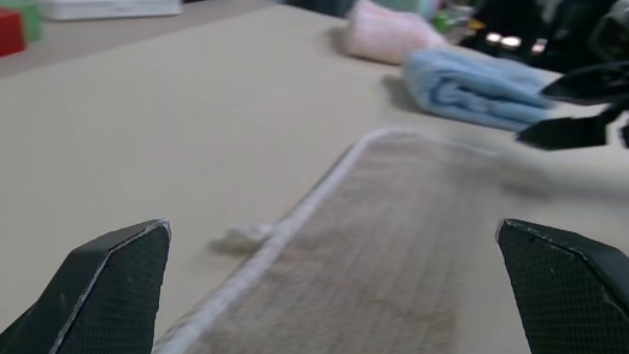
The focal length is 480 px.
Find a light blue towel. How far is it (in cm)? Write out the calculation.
Pixel: (477, 90)
Edges: (403, 74), (553, 104)
Size in the image = sqrt((553 - 403)**2 + (104 - 74)**2) = 153 px
Actual size ~ 16.1 cm
Depth = focal length * actual size / size in the image = 480 * 16.1 / 153 = 50.5 cm
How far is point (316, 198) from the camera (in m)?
0.321
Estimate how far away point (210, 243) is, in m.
0.264
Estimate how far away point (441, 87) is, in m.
0.496
